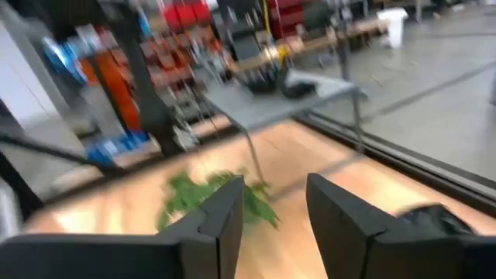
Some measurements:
**Question:** How far off is the green plant sprig at pixel (x=194, y=193) from the fingertips in each gripper direction? Reply in plain English.
**Answer:** 8.0 cm to the left, 11.7 cm down and 17.7 cm forward from the fingertips.

